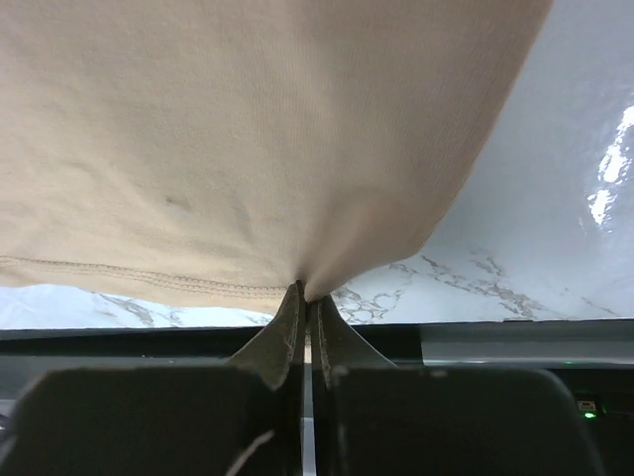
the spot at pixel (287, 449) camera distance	6.2 cm
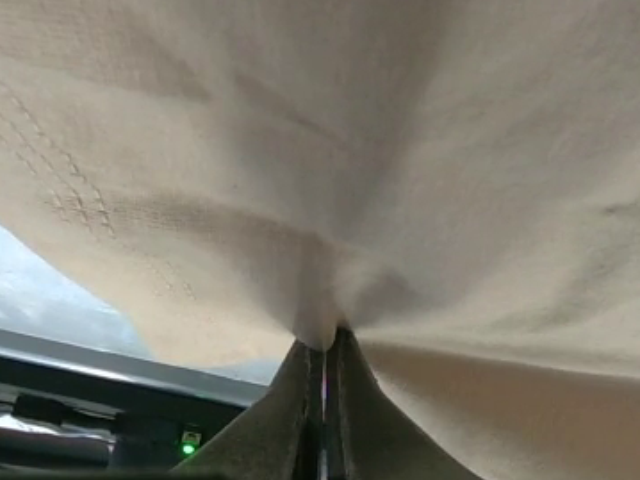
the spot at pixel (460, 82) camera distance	6.5 cm
